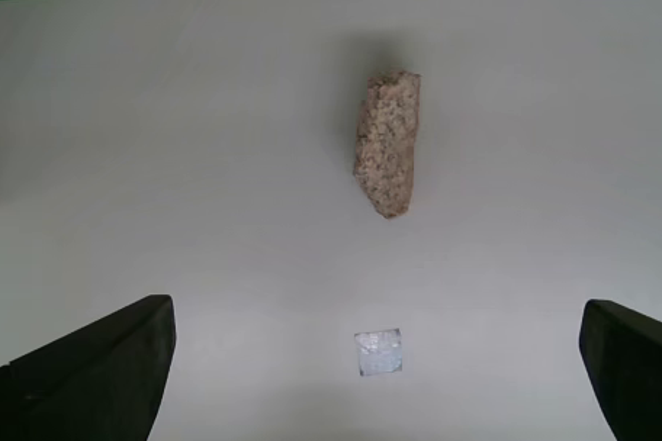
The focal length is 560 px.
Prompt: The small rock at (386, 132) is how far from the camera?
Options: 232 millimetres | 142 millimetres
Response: 232 millimetres

